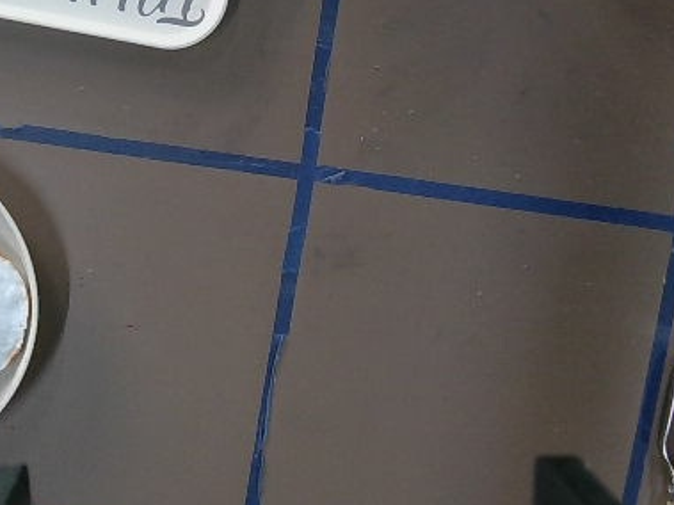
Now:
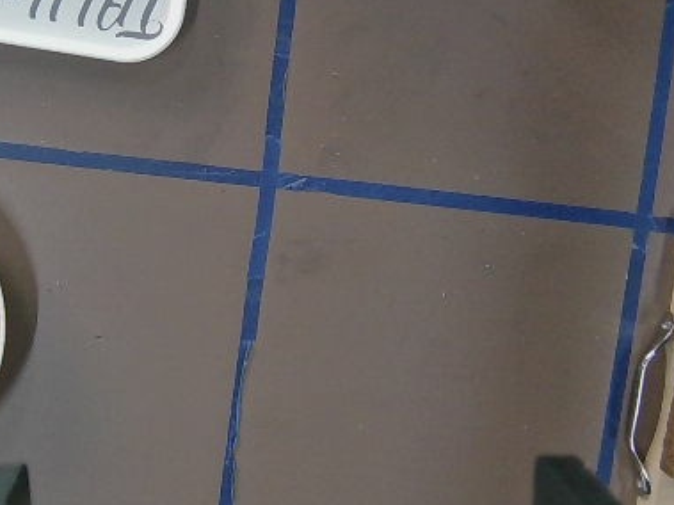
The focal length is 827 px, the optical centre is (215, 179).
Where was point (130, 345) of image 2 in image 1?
[162, 336]
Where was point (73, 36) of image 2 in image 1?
[113, 21]
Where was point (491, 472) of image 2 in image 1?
[521, 473]
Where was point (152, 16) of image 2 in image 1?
[194, 3]
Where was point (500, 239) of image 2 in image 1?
[539, 239]
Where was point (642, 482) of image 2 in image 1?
[673, 488]
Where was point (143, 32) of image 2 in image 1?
[184, 19]
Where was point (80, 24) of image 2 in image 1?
[121, 8]
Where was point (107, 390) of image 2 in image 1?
[137, 380]
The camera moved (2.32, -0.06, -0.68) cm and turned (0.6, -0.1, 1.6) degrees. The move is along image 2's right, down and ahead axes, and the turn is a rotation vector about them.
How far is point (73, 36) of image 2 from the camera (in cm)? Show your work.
Same point in image 1: (113, 21)
Lens distortion: small
Without the rotation = (113, 21) rotated by (-0.6, 0.1, -1.6) degrees = (110, 33)
Shift in x = 110 − 73 = 37 px
Pixels from centre = 110 − 215 = -105 px
Depth = (focal length × move right − pixels from centre × move ahead) / shift = (827 × 2.32 − (-105) × (-0.68)) / 37 = (1918.64 − 71.4) / 37 = 1847.24 / 37 = 49.9 cm
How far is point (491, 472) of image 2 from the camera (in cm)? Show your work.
Same point in image 1: (521, 473)
Lens distortion: small
Without the rotation = (521, 473) rotated by (-0.6, 0.1, -1.6) degrees = (532, 474)
Shift in x = 532 − 491 = 41 px
Pixels from centre = 532 − 215 = 317 px
Depth = (focal length × move right − pixels from centre × move ahead) / shift = (827 × 2.32 − 317 × (-0.68)) / 41 = (1918.64 − (-215.56)) / 41 = 2134.2 / 41 = 52.1 cm
